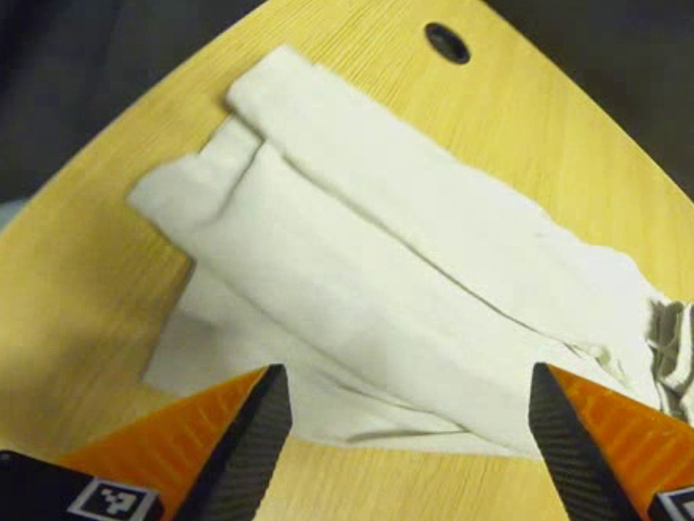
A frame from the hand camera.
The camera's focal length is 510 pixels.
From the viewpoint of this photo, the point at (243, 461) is 11.2cm away.
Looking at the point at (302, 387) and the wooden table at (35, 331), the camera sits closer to the wooden table at (35, 331).
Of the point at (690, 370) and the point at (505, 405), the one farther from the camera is the point at (690, 370).
